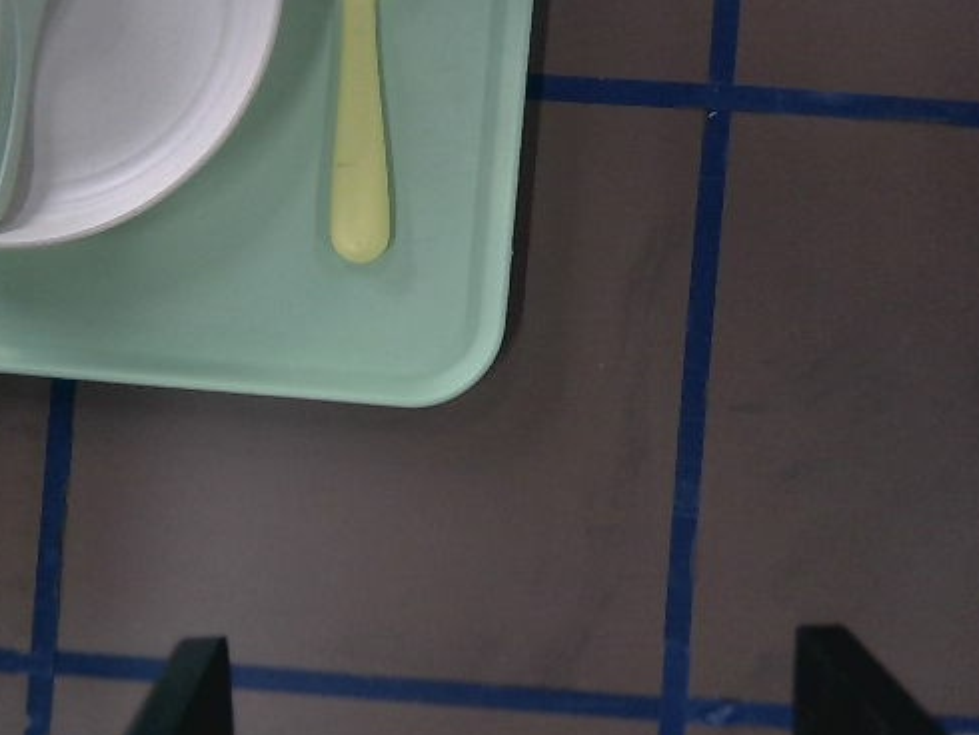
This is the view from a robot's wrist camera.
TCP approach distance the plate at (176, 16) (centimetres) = 20.4
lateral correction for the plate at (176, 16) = left
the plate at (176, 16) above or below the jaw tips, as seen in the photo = above
